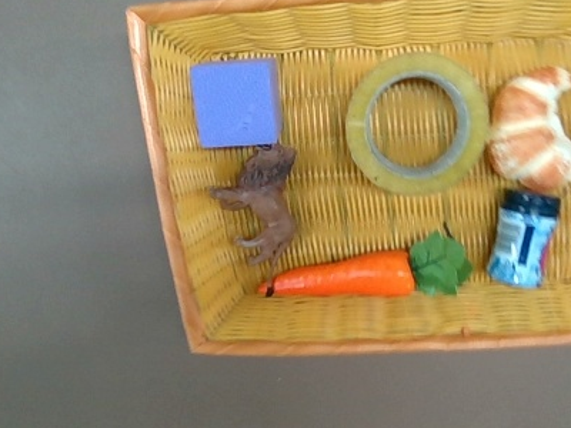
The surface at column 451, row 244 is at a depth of 457mm.
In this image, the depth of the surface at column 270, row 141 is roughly 436mm.
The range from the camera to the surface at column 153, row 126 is 444mm.
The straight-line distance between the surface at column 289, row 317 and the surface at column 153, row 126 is 196mm.
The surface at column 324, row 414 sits 536mm from the camera.
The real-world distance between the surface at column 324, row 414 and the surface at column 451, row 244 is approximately 217mm.
